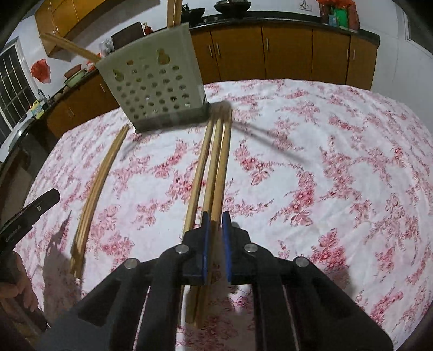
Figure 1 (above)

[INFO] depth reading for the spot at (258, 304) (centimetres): 4.7
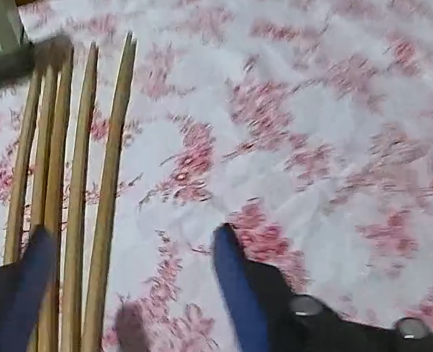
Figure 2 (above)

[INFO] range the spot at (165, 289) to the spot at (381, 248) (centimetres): 10.6
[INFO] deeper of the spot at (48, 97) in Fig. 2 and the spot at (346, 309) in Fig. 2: spot at (48, 97) in Fig. 2
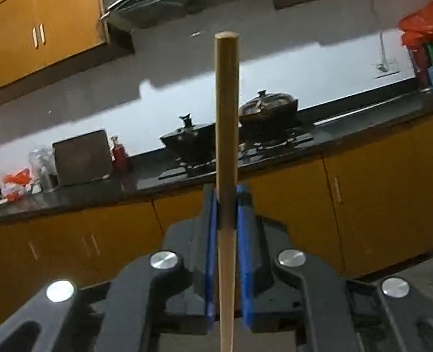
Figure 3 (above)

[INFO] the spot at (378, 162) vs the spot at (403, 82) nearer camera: spot at (378, 162)
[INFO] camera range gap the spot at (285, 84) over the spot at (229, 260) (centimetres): 172.3
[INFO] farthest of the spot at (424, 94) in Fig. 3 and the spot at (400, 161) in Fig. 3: spot at (424, 94) in Fig. 3
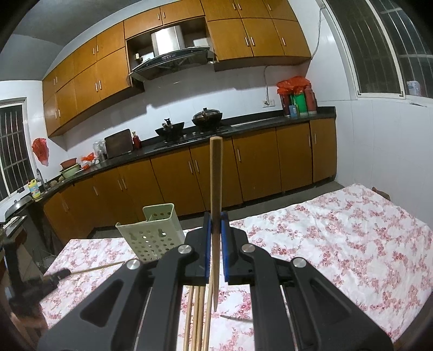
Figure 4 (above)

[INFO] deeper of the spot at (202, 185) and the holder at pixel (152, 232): spot at (202, 185)
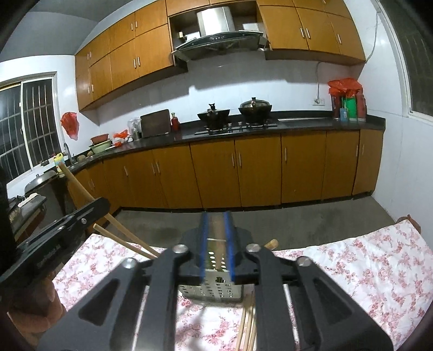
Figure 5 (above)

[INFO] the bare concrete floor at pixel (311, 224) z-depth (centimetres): 120.4
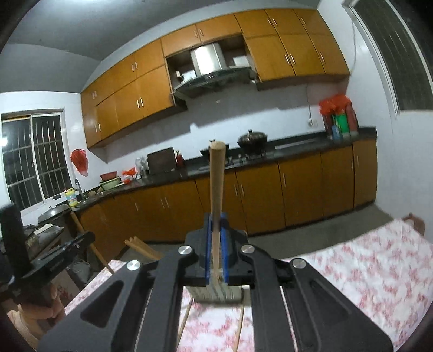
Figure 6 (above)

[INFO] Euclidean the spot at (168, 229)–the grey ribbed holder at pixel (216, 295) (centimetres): 154.4
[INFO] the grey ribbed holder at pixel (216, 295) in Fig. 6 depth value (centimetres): 32.5
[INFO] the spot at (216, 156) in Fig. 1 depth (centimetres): 18.4
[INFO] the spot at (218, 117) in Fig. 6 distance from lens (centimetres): 191.1
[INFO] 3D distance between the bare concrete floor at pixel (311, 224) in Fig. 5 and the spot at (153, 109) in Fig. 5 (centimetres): 215.2
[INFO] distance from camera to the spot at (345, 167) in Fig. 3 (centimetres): 134.9
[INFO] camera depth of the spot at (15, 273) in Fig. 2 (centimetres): 8.8
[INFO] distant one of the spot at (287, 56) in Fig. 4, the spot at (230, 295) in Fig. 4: spot at (287, 56) in Fig. 4
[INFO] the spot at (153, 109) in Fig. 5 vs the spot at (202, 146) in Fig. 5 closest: spot at (202, 146) in Fig. 5
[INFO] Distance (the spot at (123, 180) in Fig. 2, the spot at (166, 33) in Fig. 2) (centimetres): 15.8
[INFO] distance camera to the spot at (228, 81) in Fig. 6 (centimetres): 159.1
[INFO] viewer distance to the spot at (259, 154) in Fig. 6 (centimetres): 156.7
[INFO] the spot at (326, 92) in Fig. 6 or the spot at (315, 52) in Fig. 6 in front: spot at (315, 52) in Fig. 6
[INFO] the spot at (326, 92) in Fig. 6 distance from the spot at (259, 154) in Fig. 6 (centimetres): 129.2
